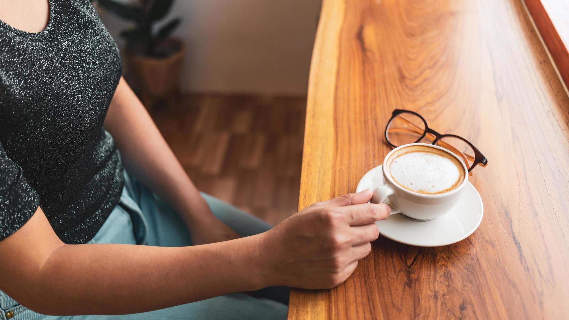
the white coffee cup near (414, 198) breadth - 96 millimetres.
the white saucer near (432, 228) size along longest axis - 145 millimetres.
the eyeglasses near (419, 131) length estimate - 148 millimetres.
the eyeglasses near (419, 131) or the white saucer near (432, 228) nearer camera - The white saucer.
